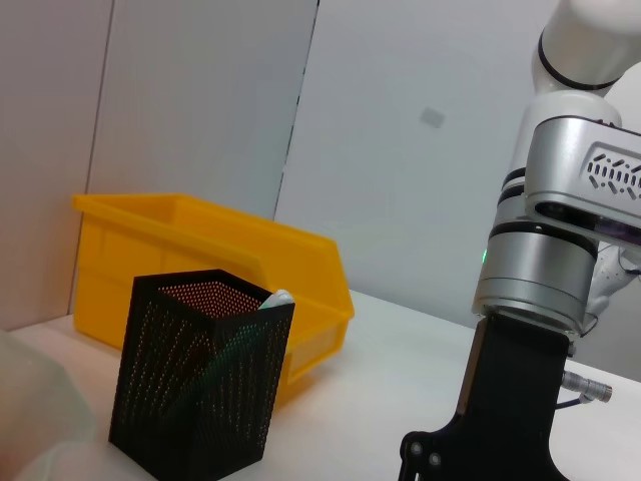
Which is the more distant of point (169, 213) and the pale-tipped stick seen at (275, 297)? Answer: Point (169, 213).
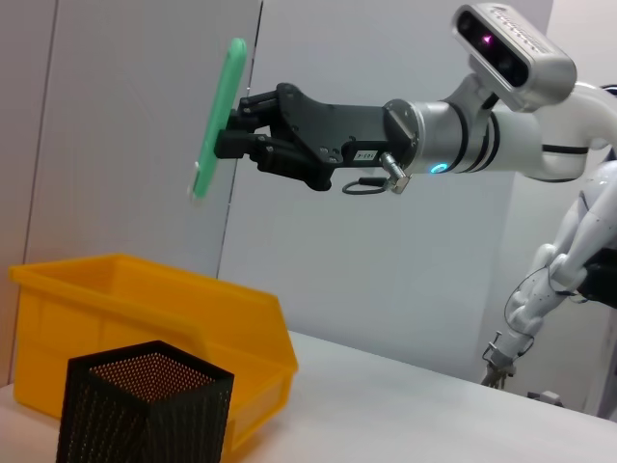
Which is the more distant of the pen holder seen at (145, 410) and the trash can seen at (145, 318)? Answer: The trash can.
